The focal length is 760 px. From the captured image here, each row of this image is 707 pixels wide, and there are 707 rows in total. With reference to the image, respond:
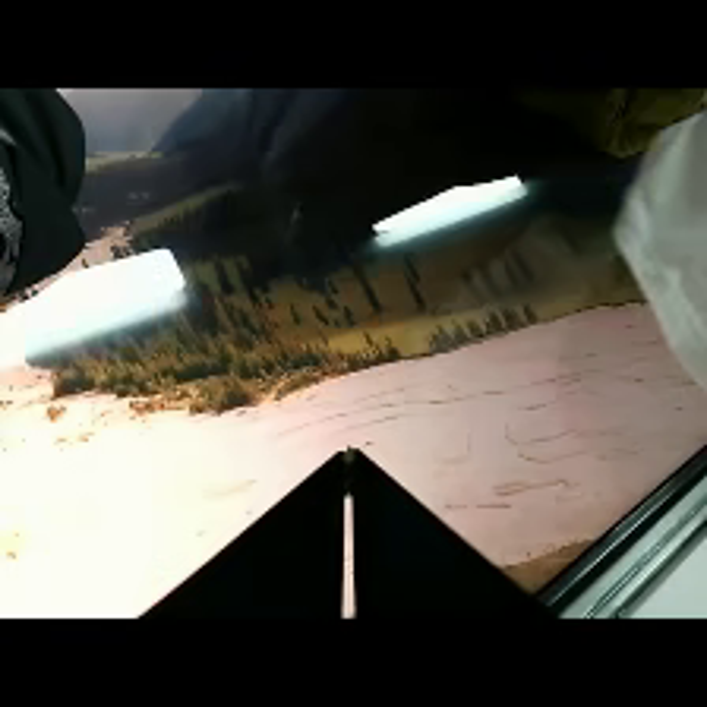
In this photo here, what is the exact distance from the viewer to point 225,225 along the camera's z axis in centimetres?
68.5

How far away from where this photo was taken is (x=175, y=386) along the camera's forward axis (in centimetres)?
60.0

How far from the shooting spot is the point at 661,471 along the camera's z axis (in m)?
0.824

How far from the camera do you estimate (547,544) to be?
2.328 ft

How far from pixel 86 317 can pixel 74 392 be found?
64 millimetres

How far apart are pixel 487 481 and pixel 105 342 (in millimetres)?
363

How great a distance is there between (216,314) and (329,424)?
13.5 cm

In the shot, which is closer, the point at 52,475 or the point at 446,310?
the point at 52,475

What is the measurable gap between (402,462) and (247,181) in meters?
0.299

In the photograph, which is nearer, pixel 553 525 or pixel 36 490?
pixel 36 490

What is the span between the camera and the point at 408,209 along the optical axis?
0.795m

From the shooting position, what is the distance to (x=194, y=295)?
64.1 centimetres

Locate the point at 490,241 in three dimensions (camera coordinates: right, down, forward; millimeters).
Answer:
(176, -136, 834)

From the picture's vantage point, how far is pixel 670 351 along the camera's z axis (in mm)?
910

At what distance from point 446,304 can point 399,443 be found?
17.0 centimetres

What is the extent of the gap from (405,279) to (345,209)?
0.300 ft

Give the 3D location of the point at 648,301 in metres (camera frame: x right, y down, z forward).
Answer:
(0.387, -0.078, 0.924)

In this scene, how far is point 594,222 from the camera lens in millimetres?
931

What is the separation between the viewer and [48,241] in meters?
0.543

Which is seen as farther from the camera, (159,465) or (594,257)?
(594,257)

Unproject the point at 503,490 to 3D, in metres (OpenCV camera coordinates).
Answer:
(0.162, 0.118, 0.710)
